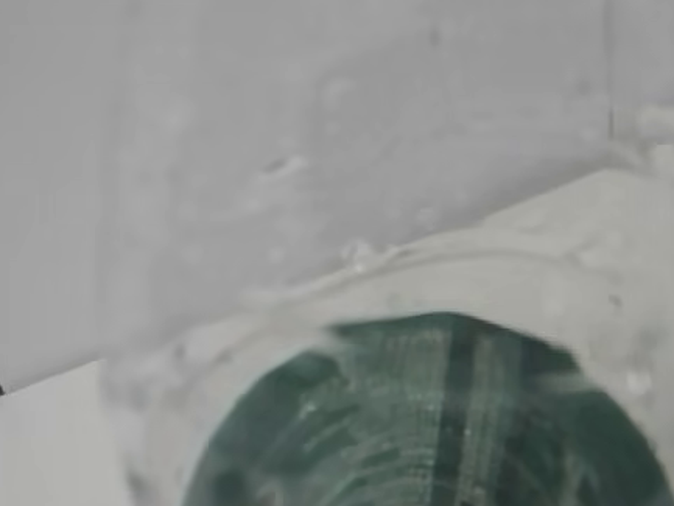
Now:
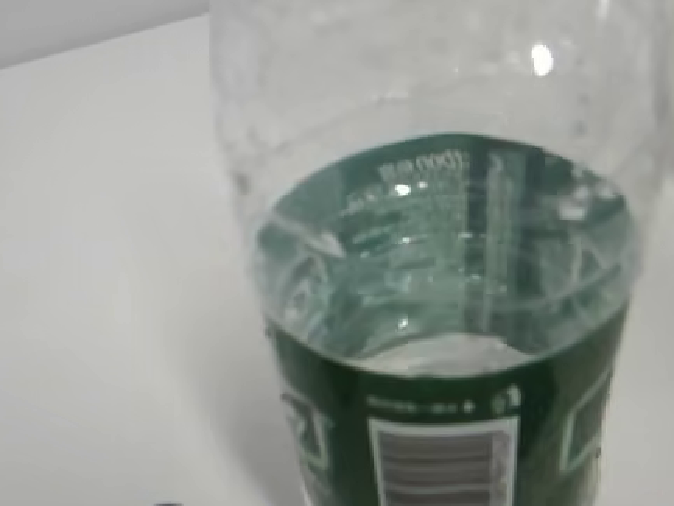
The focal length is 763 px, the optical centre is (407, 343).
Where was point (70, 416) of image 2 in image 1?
out of view
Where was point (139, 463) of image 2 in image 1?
out of view
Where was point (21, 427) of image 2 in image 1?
out of view
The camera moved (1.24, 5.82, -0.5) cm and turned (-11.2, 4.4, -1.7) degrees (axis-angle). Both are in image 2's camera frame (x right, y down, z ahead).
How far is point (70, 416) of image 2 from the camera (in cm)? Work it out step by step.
In image 1: out of view, so can't triangulate
Depth by eye ≈ 20.1 cm
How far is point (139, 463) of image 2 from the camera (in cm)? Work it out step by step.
In image 1: out of view, so can't triangulate
Depth by eye ≈ 18.8 cm
